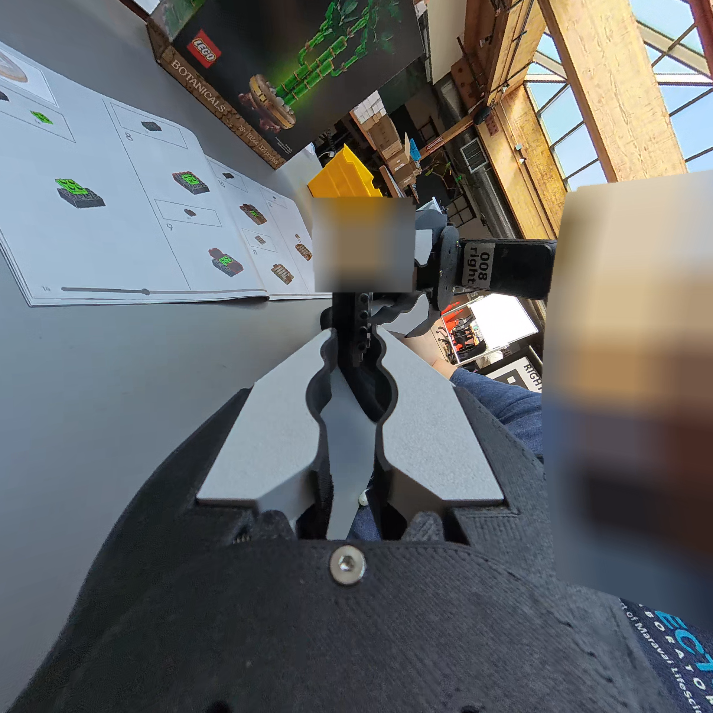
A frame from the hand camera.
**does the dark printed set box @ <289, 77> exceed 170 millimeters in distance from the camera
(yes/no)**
Yes.

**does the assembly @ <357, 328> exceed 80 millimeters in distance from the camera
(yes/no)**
Yes.

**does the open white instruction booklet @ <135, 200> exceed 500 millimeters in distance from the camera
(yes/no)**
No.

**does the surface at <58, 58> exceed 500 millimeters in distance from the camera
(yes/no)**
No.

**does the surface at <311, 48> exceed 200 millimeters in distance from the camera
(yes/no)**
Yes.

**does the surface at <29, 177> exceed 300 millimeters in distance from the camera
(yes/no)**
No.

